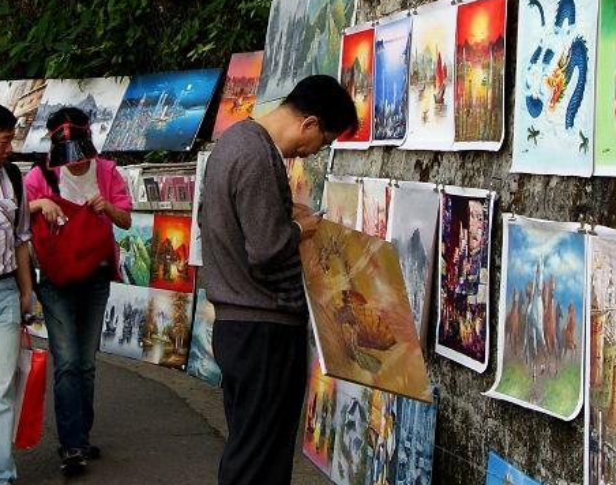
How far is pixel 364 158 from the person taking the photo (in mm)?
6525

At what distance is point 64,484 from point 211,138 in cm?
467

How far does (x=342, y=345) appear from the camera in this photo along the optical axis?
4.88 metres

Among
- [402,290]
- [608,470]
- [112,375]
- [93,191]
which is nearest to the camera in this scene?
[608,470]

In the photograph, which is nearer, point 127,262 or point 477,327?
point 477,327

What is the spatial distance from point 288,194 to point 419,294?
1.04m

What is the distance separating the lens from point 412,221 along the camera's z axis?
18.6 feet

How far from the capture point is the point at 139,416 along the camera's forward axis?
8.73m

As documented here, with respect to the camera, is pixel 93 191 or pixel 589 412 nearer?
pixel 589 412

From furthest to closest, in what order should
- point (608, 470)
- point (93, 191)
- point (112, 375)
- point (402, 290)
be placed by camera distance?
point (112, 375) → point (93, 191) → point (402, 290) → point (608, 470)

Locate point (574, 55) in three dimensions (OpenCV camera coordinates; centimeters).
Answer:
(84, -59, 428)

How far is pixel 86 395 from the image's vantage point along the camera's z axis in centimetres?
711

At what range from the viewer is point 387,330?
4.76 meters

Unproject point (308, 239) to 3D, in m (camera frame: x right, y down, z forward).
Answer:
(0.00, -0.01, 4.79)

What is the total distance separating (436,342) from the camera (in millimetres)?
5425

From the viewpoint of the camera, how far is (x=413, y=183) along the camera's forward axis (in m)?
5.72

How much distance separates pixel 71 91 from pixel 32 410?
22.3ft

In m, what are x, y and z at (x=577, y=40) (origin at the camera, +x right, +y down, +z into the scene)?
(0.84, -0.63, 4.26)

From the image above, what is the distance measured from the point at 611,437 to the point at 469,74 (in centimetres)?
171

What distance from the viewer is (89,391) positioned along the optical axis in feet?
23.4

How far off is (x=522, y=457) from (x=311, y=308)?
909 millimetres

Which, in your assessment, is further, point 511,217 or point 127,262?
point 127,262

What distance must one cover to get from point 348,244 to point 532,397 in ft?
2.70
